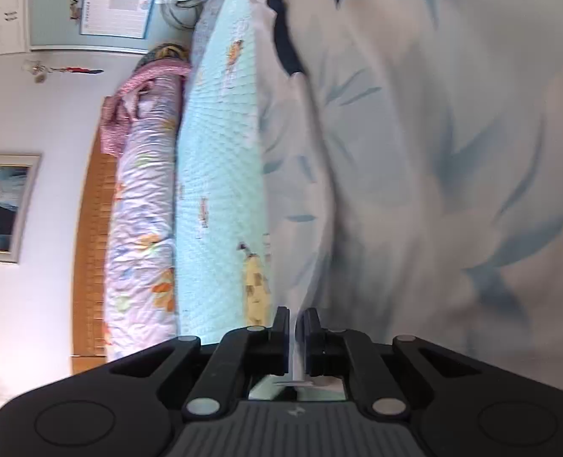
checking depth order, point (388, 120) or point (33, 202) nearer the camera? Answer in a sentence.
Out of point (388, 120) and point (33, 202), closest to the camera is point (388, 120).
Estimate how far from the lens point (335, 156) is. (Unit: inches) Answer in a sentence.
The camera depth at point (335, 156) is 8.2 in.
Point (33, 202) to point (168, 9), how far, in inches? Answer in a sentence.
In the real scene, point (33, 202) and point (168, 9) are separated by 71.1 in, point to point.
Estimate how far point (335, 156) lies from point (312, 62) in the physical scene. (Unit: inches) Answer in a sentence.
Measured in 3D, the distance from point (312, 62) to point (335, 156) is 4.1 in.
